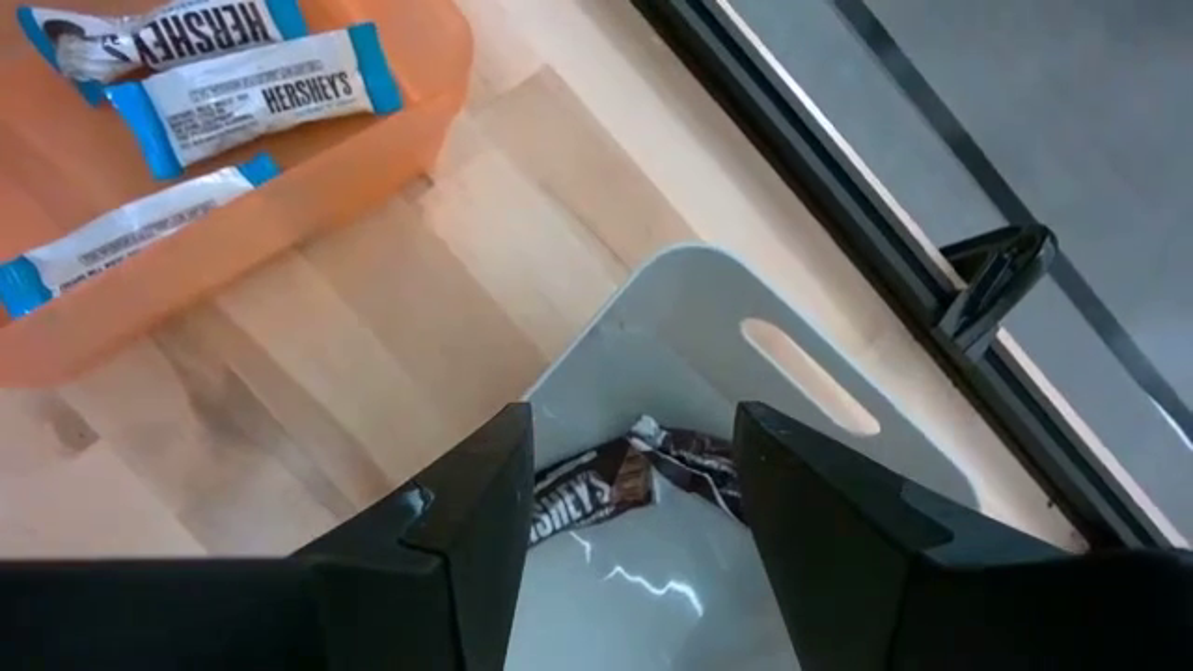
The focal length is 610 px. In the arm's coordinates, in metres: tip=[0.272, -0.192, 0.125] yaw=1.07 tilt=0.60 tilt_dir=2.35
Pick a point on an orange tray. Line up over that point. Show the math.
Orange tray: at (71, 164)
Going straight down, the gripper lands at: (557, 447)
Gap right in the image ~ -0.175 m
Gap up in the image ~ 0.095 m
Image right, in the arm's axes = (cos(yaw), sin(yaw)) = (cos(1.07), sin(1.07)) = (0.480, 0.877)
Image up, in the arm's axes = (-sin(yaw), cos(yaw)) = (-0.877, 0.480)
Move = gap right * image right + gap up * image up = -0.175 * (0.480, 0.877) + 0.095 * (-0.877, 0.480) = (-0.167, -0.108) m
Goal = tip + move = (0.272, -0.192) + (-0.167, -0.108) = (0.105, -0.300) m
Distance to move = sqrt((-0.167)**2 + (-0.108)**2) = 0.199 m
Lined up already (within 0.02 m)? 0.199 >= 0.02, so no
